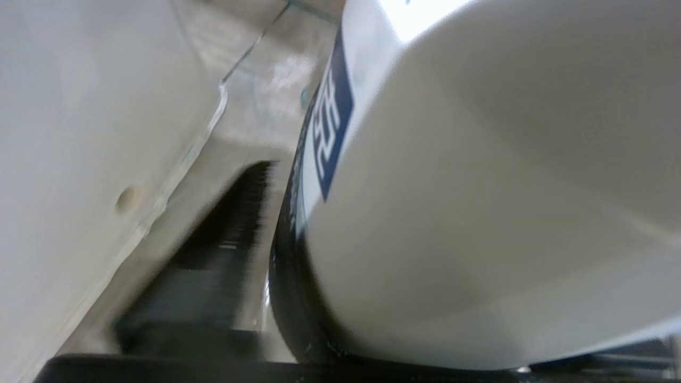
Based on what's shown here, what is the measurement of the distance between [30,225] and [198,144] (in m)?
0.140

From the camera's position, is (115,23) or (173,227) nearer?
(115,23)

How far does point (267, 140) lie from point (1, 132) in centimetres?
19.0

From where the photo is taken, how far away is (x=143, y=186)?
0.755 ft

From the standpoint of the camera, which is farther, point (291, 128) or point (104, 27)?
point (291, 128)

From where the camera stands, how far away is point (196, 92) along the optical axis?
257mm

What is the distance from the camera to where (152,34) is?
0.616 feet

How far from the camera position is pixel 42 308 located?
0.183m

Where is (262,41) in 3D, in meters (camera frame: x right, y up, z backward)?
(-0.083, 0.156, -0.357)

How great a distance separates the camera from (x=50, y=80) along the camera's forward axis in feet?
0.460

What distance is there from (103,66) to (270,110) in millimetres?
168

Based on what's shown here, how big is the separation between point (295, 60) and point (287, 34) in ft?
0.121

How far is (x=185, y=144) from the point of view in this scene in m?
0.266

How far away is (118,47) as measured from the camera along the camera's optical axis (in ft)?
0.550

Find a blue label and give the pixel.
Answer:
(331, 124)

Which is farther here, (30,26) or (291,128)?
(291,128)

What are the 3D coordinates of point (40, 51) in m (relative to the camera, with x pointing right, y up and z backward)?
(-0.118, 0.054, -0.133)

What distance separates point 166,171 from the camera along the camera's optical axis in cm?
25.3
